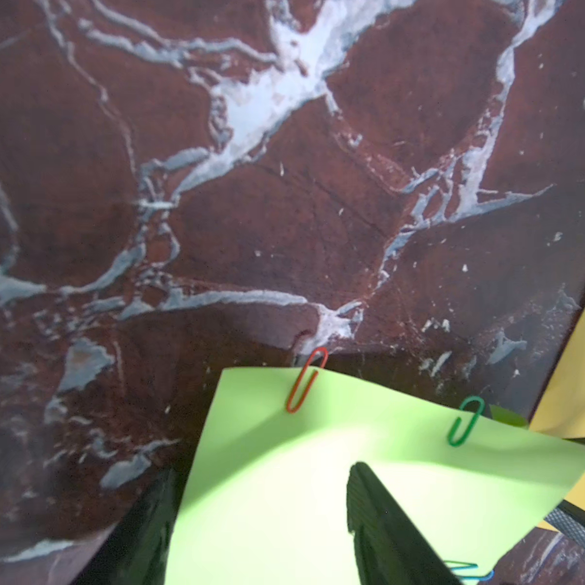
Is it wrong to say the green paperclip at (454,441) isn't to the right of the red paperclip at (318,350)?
yes

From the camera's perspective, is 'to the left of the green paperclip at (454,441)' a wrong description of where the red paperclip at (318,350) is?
no

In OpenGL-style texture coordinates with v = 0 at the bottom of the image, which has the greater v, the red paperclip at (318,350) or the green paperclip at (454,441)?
the red paperclip

